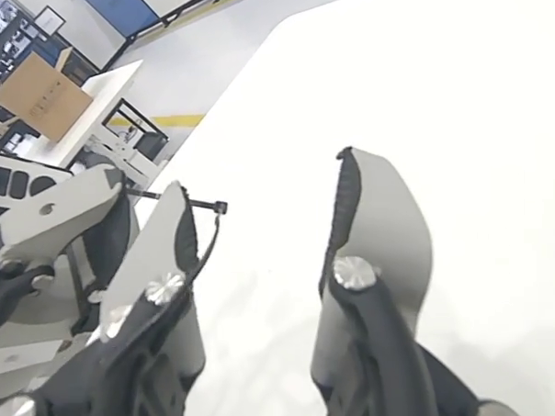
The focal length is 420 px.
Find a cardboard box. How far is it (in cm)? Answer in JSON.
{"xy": [36, 94], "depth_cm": 150.9}
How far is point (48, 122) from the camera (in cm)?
154.3
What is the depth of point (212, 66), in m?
2.887
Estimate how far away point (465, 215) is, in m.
0.260
